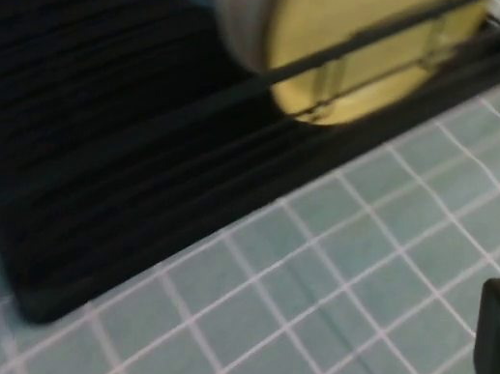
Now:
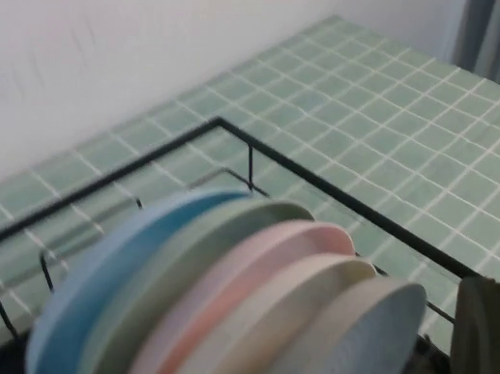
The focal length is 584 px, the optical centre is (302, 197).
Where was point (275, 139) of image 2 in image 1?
out of view
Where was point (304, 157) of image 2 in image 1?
out of view
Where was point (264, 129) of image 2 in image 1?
out of view
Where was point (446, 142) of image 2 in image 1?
out of view
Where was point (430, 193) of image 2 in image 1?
out of view
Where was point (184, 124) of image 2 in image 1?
out of view
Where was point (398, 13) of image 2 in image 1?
out of view
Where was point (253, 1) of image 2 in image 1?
out of view
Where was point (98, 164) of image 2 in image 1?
out of view
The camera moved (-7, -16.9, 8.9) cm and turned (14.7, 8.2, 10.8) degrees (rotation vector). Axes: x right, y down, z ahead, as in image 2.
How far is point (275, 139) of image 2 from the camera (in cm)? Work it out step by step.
Same point in image 1: out of view, so can't triangulate
Estimated depth ≈ 69.4 cm
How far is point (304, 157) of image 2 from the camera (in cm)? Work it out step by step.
Same point in image 1: out of view, so can't triangulate
Estimated depth ≈ 66.9 cm
